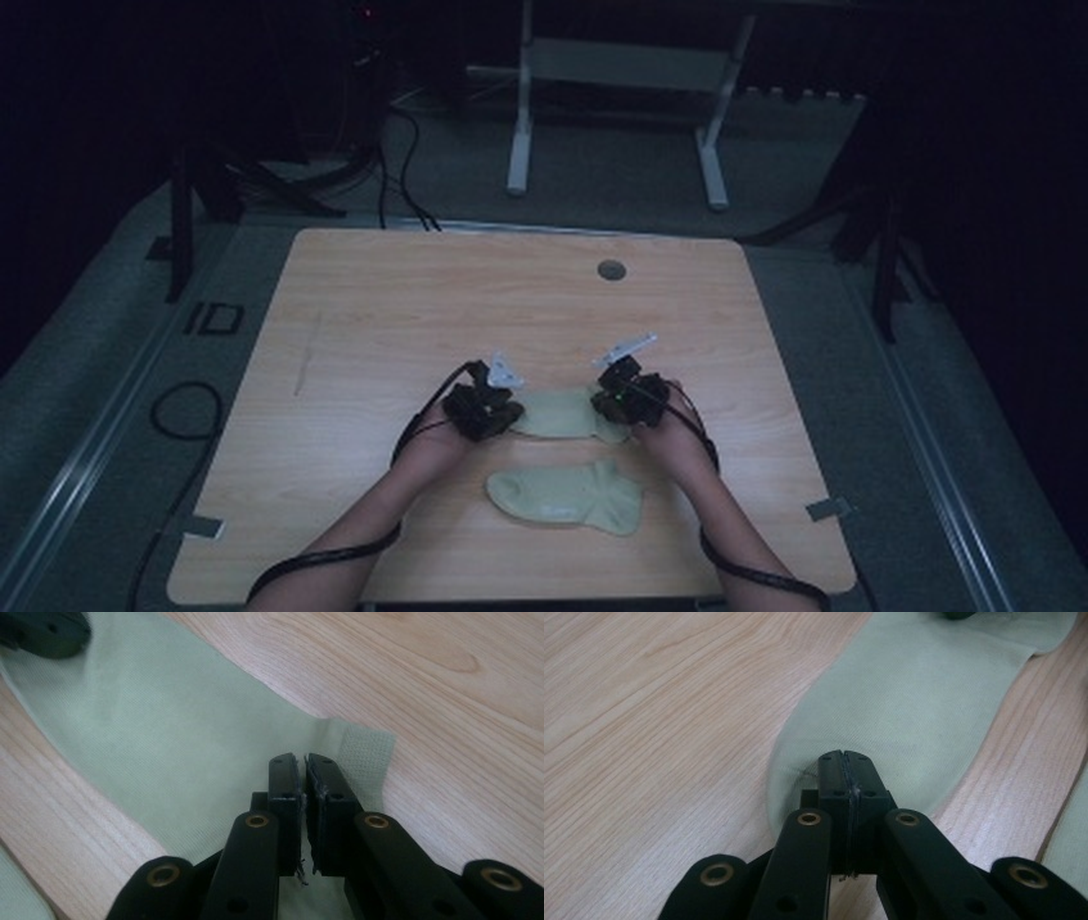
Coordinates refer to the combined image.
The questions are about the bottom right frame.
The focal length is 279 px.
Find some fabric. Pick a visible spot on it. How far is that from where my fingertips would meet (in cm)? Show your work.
Where the fingertips would meet: at (841, 781), depth ≈ 11.2 cm
Fabric: at (916, 694), depth ≈ 12.9 cm
Forward = object depth - fingertip depth = 12.9 - 11.2 = 1.7 cm
Right of the fingertips ≈ 3.7 cm
Down from the fingertips ≈ -4.0 cm
Distance = √(forward² + right² + down²) = √(1.7² + 3.7² + (-4.0)²) = 5.7 cm
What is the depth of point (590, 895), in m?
0.098
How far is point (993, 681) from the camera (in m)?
0.132
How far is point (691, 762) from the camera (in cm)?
11.7
